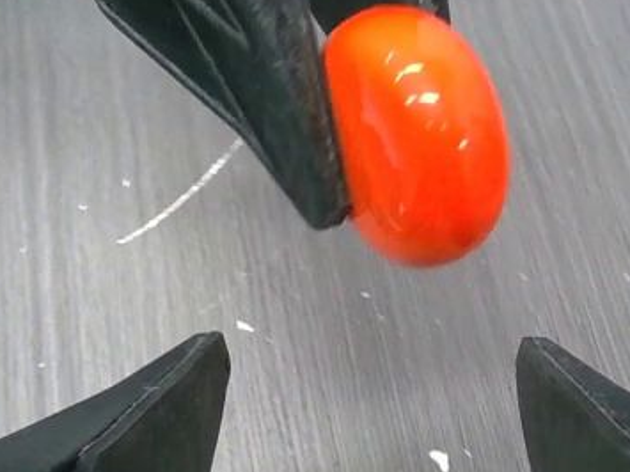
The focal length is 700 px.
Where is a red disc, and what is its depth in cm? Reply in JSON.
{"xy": [417, 112], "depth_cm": 11.4}
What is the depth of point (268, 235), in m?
0.336
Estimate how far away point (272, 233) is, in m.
0.336
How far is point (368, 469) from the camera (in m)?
0.304
